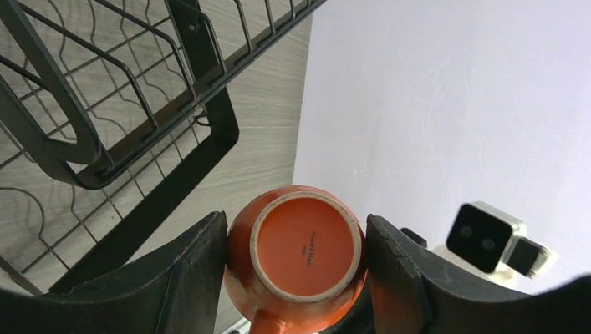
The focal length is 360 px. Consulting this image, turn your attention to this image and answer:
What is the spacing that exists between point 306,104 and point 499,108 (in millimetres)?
380

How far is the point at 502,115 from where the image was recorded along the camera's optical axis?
64.5 centimetres

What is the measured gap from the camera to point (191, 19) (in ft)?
1.31

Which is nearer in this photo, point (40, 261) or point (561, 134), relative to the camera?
point (40, 261)

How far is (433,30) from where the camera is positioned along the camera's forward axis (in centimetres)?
68.5

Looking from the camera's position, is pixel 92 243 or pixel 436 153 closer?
pixel 92 243

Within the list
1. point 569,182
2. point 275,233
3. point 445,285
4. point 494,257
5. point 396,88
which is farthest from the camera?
point 396,88

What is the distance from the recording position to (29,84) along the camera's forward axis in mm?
303

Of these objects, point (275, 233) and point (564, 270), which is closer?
point (275, 233)

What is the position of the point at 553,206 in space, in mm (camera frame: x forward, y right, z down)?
(617, 451, 69)

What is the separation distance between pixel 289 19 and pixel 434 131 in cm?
54.6

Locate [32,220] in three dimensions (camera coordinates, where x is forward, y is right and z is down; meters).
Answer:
(0.324, -0.237, 0.048)

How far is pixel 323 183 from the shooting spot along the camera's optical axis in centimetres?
80.6

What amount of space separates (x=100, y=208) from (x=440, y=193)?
1.925 feet

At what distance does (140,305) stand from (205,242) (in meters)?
0.04

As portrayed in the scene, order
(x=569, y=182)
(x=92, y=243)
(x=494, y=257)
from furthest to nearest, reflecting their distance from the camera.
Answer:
(x=569, y=182)
(x=92, y=243)
(x=494, y=257)

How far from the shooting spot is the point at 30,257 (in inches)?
12.90

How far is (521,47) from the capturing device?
624mm

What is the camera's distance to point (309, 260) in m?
0.12

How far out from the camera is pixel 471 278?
77 millimetres

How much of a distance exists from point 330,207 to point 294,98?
639 millimetres

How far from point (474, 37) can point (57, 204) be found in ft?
2.27

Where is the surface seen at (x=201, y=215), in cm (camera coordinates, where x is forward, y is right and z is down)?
(56.0, -14.5, 7.6)
